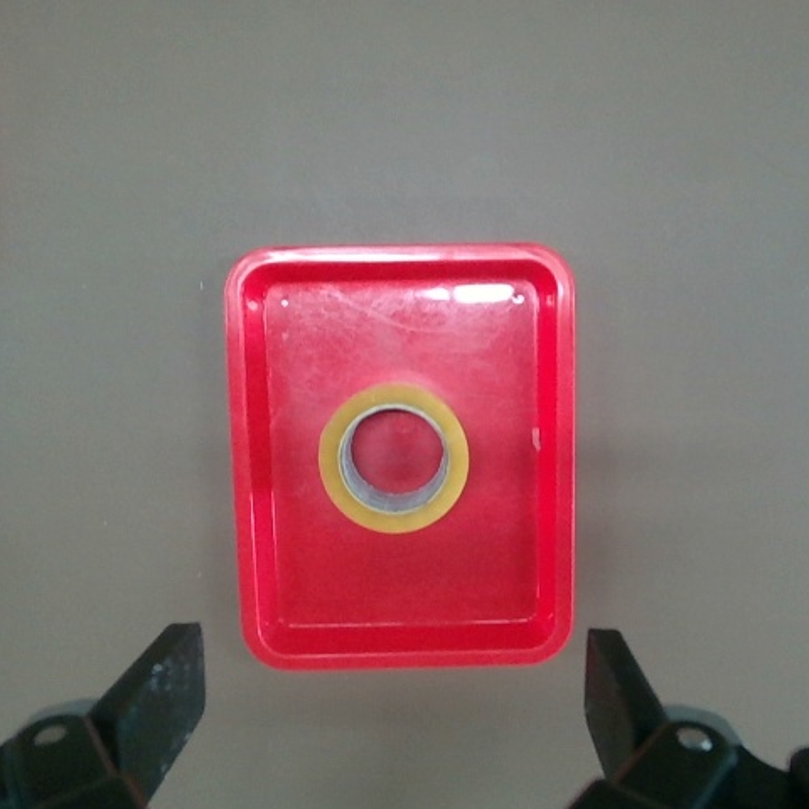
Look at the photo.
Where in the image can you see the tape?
[393, 514]
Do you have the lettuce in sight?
No
